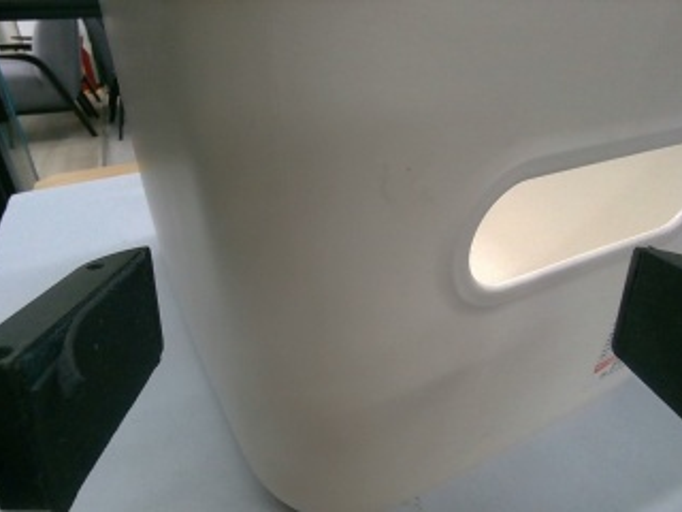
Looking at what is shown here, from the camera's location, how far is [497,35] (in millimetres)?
81

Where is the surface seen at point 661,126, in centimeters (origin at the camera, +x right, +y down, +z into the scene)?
(8.1, -3.3, 11.7)

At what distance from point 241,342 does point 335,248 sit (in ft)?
0.128

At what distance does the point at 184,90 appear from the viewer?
0.084m

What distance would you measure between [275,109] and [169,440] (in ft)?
0.536

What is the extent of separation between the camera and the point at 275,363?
0.361 ft

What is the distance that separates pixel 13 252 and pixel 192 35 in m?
0.299

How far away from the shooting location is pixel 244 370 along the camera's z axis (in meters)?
0.107

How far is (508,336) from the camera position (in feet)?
0.436

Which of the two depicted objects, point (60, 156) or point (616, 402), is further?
point (60, 156)

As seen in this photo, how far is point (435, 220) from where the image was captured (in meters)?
0.097

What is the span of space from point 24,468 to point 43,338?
17mm

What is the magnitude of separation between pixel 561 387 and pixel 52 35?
2610mm

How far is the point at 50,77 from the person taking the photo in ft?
6.917

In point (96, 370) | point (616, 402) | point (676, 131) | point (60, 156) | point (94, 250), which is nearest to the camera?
point (96, 370)

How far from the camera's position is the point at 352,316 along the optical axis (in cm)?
10.1

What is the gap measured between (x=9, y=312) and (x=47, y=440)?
9.28 inches

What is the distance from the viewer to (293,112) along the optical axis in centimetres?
7.4

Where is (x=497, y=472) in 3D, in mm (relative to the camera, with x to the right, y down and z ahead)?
(59, 81, 173)

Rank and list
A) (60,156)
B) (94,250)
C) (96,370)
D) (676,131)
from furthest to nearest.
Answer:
(60,156) → (94,250) → (676,131) → (96,370)

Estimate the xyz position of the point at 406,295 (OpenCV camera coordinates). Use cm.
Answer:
(1.5, 0.9, 10.4)

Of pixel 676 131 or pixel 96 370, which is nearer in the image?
pixel 96 370
